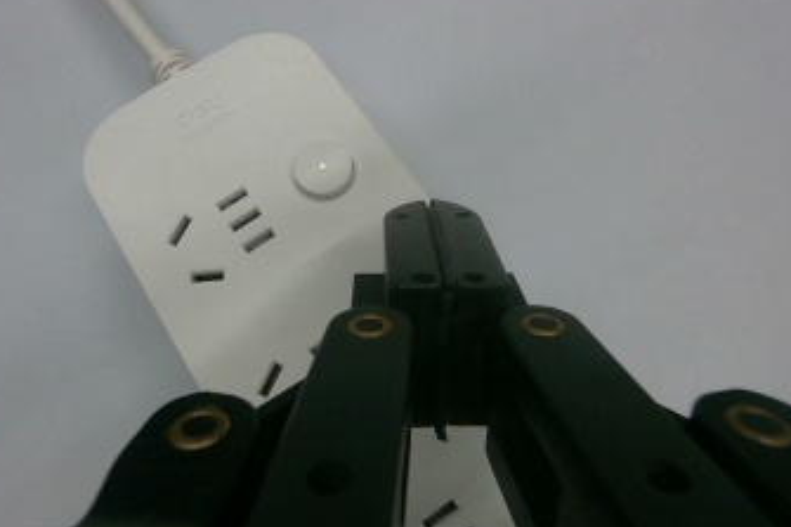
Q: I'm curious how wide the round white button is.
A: 0.015 metres.
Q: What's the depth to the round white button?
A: 0.127 metres.
